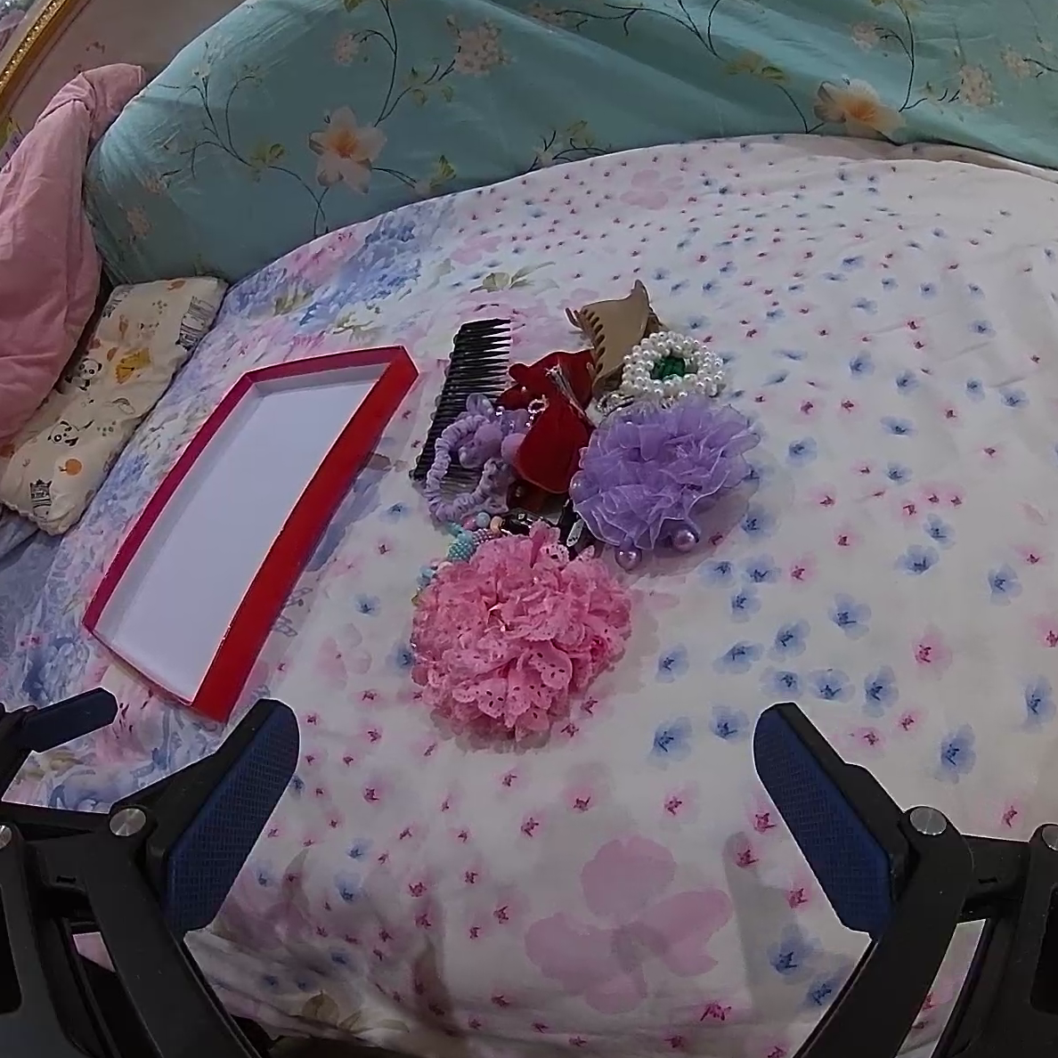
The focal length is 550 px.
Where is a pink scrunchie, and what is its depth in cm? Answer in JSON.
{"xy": [513, 632], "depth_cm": 20.0}
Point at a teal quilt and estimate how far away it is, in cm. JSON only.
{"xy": [370, 85], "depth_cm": 42.4}
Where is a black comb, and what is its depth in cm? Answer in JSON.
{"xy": [478, 367], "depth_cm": 35.9}
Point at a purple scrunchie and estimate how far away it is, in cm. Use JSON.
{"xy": [656, 463], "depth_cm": 22.3}
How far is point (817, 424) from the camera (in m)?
0.229
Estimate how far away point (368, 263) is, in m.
0.551
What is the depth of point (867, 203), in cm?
33.6
